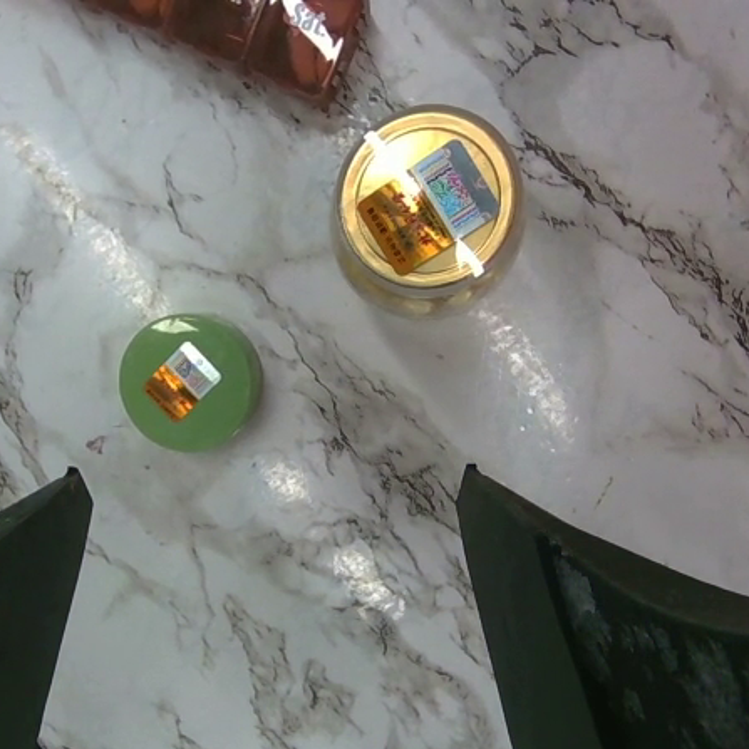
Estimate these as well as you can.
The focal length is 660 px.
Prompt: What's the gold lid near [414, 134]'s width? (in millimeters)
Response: 38

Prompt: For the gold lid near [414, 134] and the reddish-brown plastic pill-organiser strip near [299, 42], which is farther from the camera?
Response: reddish-brown plastic pill-organiser strip

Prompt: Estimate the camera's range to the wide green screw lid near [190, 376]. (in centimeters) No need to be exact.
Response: 23

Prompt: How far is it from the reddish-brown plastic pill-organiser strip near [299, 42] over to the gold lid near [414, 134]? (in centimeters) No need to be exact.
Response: 9

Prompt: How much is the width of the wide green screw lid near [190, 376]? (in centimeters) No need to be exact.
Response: 5

